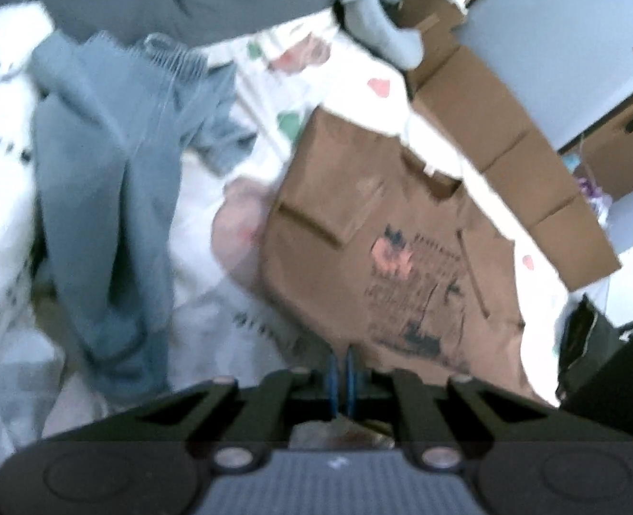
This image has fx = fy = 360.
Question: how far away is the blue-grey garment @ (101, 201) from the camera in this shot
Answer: 23.5 centimetres.

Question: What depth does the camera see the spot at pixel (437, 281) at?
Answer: 53.4 centimetres.

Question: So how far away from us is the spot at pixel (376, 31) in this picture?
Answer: 64.1 centimetres.

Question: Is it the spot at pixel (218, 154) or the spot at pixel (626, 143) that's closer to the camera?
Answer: The spot at pixel (218, 154).

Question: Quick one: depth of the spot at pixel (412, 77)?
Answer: 87.6 centimetres.

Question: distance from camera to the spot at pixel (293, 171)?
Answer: 48.6 centimetres.

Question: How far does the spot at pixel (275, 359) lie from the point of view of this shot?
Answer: 36.7 centimetres.

